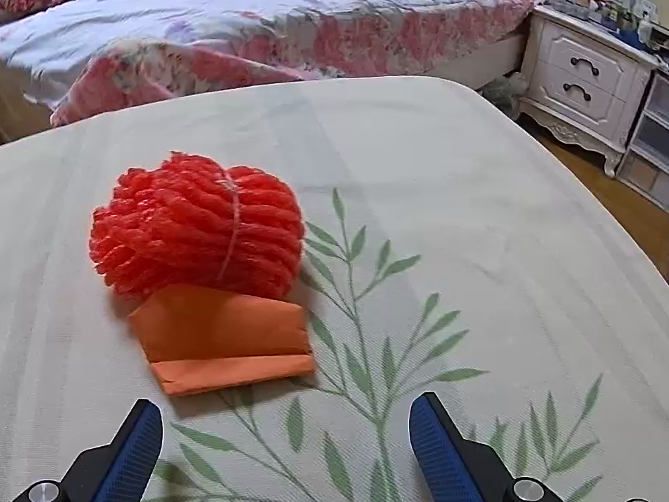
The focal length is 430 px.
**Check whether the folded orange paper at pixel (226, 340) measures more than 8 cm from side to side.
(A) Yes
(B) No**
B

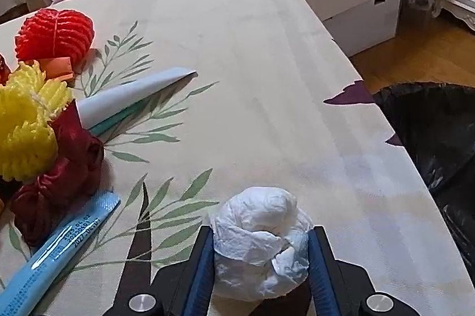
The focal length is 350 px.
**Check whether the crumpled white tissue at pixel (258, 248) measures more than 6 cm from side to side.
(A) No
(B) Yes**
A

